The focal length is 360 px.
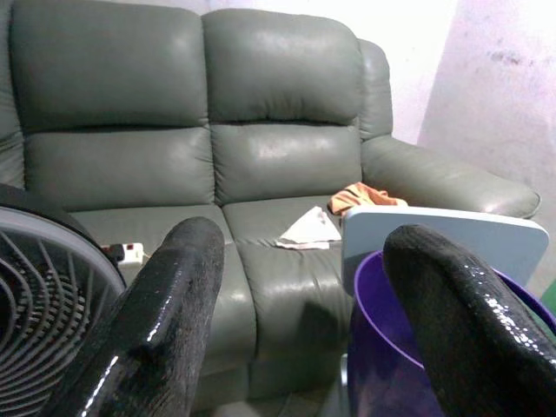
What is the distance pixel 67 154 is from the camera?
0.97 m

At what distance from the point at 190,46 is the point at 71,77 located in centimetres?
33.4

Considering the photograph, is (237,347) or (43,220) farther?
(237,347)

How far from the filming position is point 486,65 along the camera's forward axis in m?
1.37

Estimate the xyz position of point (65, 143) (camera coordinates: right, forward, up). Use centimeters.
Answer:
(-59.9, 97.5, 17.6)

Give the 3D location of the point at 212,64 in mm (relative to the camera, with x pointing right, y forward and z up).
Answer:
(-208, 1062, 429)

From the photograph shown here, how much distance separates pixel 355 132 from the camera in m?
1.27

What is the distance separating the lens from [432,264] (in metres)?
0.08

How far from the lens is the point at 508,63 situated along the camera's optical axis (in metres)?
1.29

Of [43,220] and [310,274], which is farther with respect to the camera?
[310,274]

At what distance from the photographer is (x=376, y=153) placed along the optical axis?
123.7 centimetres

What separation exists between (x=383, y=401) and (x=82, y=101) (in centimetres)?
100.0

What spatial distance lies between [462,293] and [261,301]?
0.69 meters

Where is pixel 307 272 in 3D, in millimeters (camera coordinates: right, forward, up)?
(60, 793, -147)

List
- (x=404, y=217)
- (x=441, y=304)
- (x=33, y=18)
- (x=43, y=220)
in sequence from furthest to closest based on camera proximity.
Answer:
1. (x=33, y=18)
2. (x=404, y=217)
3. (x=43, y=220)
4. (x=441, y=304)

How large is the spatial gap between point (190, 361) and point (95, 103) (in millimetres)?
1070

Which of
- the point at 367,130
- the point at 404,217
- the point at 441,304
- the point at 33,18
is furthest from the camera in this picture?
the point at 367,130

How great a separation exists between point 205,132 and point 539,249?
2.989 ft

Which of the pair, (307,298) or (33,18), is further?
(33,18)

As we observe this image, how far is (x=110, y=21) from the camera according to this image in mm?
962

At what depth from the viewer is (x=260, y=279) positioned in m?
0.77

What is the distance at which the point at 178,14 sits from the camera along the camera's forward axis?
1063 mm
